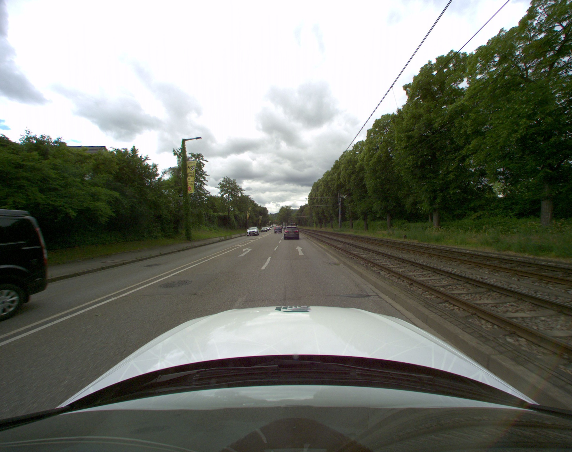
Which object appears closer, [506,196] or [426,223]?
[506,196]

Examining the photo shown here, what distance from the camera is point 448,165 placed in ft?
54.6

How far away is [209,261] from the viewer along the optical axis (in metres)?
9.91

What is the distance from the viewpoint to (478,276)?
6.19 meters

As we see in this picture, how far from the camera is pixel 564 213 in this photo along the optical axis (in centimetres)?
1242

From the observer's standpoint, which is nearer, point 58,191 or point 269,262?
point 269,262

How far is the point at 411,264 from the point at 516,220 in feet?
33.6

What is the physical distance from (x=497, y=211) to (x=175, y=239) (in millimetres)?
27177

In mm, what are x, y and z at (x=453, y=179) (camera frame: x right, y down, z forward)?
(12590, -3409, 16514)

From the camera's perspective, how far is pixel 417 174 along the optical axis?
66.1 ft

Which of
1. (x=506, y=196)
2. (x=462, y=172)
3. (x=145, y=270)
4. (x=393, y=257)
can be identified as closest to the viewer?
(x=145, y=270)

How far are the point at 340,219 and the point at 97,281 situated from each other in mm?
43465

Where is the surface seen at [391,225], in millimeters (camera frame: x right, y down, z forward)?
(12827, 88, 27116)

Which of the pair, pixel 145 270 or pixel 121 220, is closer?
pixel 145 270

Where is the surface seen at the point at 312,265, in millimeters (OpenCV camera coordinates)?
(887, 1548, 8329)

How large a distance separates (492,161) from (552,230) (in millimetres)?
4949

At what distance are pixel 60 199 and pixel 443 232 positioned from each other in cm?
2263

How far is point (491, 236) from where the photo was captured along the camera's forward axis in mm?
10807

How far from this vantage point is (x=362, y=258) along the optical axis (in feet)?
32.8

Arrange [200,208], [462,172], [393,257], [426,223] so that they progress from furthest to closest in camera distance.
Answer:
[200,208], [426,223], [462,172], [393,257]

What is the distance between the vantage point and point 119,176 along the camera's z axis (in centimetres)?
1556

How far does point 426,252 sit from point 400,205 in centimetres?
1798

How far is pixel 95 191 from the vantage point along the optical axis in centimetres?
1113
